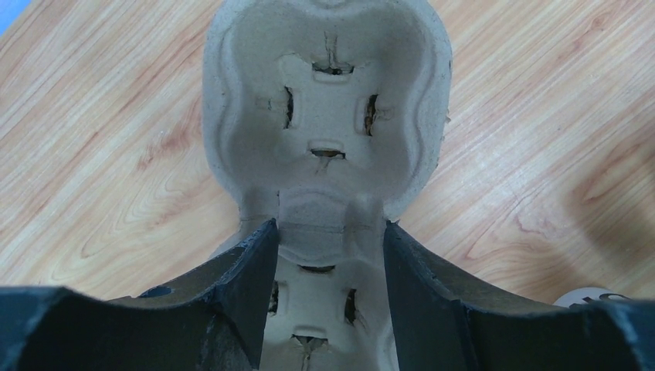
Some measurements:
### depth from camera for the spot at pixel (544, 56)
20.8 centimetres

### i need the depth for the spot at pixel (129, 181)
23.8 centimetres

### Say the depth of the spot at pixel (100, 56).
22.7 centimetres

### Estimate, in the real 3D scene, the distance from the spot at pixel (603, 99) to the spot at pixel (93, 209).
35.7 centimetres

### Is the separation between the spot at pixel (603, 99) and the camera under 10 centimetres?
Nope

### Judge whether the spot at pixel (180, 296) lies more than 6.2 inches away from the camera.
Nope

